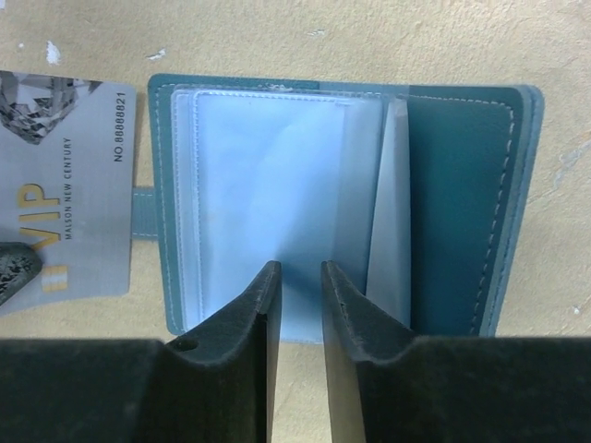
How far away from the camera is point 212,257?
154 millimetres

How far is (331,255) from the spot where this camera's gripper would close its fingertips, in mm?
13

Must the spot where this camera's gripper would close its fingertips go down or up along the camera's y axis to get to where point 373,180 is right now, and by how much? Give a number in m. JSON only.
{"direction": "up", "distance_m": 0.032}

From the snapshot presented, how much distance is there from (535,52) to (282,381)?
0.163m

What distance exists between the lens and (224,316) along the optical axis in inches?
3.66

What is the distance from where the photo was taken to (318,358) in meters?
0.175

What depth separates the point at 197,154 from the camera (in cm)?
14.1

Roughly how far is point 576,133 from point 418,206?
67 millimetres

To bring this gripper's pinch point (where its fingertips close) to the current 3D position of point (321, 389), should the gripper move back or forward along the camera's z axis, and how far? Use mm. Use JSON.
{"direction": "forward", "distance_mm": 31}

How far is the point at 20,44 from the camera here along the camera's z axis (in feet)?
0.460

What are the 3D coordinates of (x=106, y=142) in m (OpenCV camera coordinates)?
(-0.066, -0.027, 0.141)

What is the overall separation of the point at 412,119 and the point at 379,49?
28 millimetres

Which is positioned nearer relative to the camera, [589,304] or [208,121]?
[208,121]

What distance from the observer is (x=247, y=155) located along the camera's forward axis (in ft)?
0.459

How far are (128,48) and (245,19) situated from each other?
0.041 m

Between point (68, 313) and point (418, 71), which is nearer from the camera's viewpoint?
point (418, 71)

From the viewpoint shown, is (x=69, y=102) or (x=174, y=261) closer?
(x=69, y=102)

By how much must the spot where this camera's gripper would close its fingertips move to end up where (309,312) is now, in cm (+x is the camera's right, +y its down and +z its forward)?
(0.4, 1.8, 1.0)

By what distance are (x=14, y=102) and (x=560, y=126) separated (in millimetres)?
177

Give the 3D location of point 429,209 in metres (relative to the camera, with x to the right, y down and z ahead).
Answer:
(0.041, -0.004, 0.122)

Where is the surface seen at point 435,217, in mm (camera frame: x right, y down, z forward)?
(42, -1, 120)

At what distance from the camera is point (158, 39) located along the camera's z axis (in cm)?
13.8

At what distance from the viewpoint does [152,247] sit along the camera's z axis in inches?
6.39

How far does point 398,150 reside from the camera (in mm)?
131

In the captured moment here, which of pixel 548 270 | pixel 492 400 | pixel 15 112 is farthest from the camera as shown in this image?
pixel 548 270

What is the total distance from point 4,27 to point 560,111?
0.637ft

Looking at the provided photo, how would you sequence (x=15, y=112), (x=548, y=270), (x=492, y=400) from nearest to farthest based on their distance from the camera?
(x=492, y=400) < (x=15, y=112) < (x=548, y=270)
